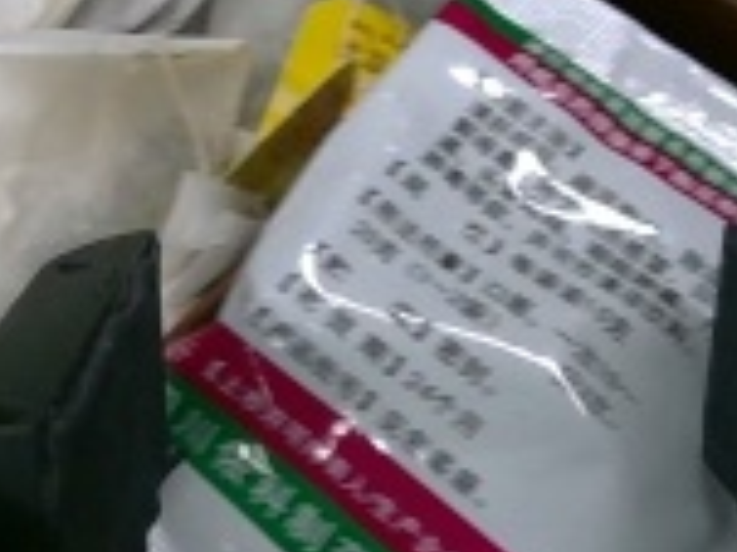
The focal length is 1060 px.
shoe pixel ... not in the image
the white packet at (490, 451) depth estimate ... 110 millimeters
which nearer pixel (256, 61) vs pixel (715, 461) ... pixel (715, 461)
